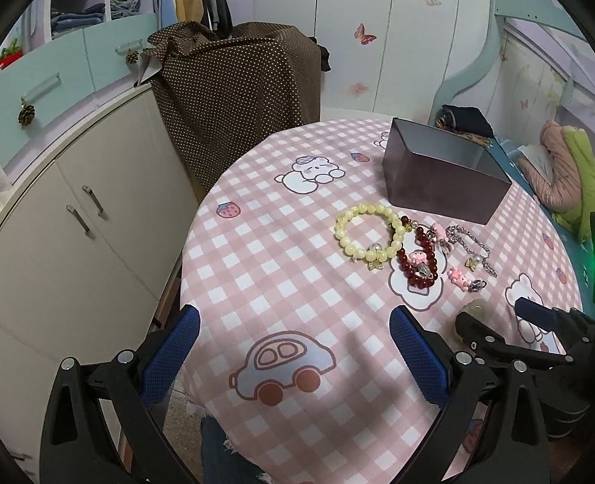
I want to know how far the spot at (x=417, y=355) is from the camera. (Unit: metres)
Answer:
0.079 metres
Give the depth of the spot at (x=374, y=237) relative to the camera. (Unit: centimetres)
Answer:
21.1 centimetres
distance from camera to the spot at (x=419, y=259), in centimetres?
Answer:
18.9 centimetres
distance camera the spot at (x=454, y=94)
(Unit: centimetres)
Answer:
98.8 centimetres
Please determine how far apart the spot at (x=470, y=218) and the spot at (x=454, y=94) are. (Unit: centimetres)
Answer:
137.3 centimetres
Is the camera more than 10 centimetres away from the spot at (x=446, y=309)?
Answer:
yes
